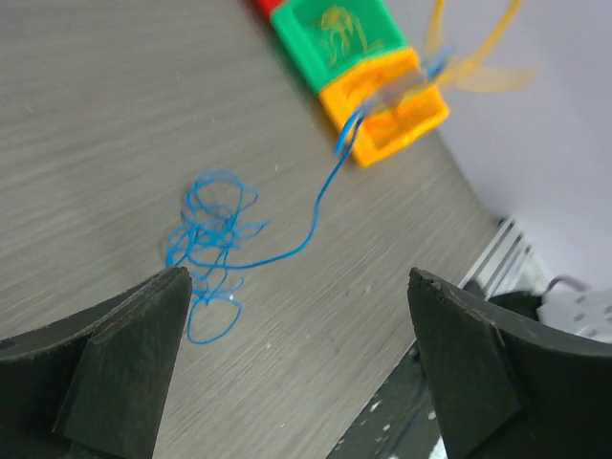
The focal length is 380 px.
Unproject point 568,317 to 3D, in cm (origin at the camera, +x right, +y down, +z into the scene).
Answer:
(27.4, 9.0, 38.8)

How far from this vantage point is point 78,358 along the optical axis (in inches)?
2.98

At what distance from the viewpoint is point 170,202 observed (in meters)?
0.38

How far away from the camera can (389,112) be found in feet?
2.02

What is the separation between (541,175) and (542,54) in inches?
7.96

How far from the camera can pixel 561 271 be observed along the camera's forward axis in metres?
0.72

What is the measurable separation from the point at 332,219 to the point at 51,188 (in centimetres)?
30.4

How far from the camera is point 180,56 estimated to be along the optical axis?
438mm

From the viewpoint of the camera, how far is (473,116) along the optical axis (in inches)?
27.23

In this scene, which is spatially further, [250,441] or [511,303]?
[511,303]

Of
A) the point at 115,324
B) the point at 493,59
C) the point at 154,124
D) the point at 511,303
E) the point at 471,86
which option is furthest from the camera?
the point at 471,86

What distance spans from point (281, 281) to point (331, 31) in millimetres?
406

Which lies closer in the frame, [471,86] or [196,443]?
[196,443]

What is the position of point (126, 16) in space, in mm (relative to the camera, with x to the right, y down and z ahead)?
(-202, -241, 417)

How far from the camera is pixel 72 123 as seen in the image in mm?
349

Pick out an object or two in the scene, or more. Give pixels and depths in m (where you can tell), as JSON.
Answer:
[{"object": "blue cable", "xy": [215, 239]}, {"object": "orange-green block", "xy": [382, 105], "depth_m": 0.609}]

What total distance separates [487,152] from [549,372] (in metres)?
0.73

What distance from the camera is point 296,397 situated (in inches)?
15.14
